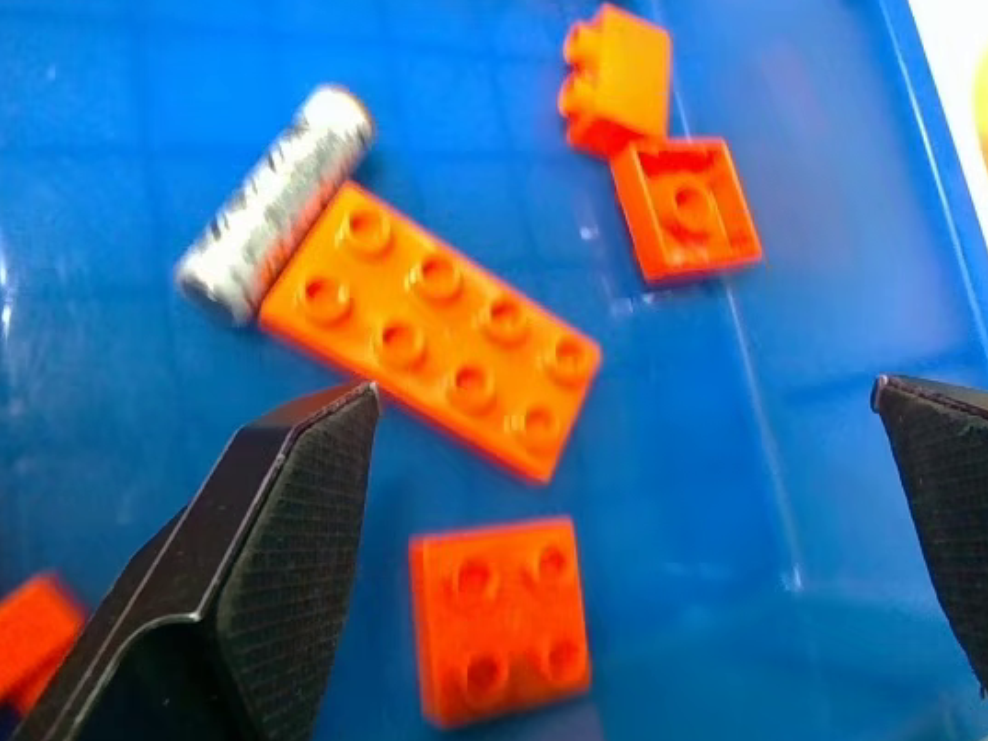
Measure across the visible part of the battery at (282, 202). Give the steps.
Actual size ≈ 1.4 cm
Edge pixels: (244, 176), (311, 222)
Size in pixels = √((311 − 244)² + (222 − 176)²) = 81 px
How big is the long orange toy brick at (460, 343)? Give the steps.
Actual size ≈ 6.3 cm
Edge pixels: (296, 249), (578, 411)
Size in pixels = √((578 − 296)² + (411 − 249)²) = 325 px
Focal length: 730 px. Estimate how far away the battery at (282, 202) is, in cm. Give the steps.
Distance from the camera = focal length × actual size / size in pixels = 730 × 1.4 / 81 = 12.6 cm
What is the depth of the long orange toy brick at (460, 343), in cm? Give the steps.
Distance from the camera = focal length × actual size / size in pixels = 730 × 6.3 / 325 = 14.2 cm
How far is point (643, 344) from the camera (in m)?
0.17
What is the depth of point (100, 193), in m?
0.13
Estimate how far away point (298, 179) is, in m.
0.13
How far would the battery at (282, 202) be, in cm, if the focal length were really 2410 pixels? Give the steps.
Distance from the camera = focal length × actual size / size in pixels = 2410 × 1.4 / 81 = 41.7 cm
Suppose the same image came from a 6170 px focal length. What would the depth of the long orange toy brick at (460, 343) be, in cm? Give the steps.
Distance from the camera = focal length × actual size / size in pixels = 6170 × 6.3 / 325 = 119.6 cm
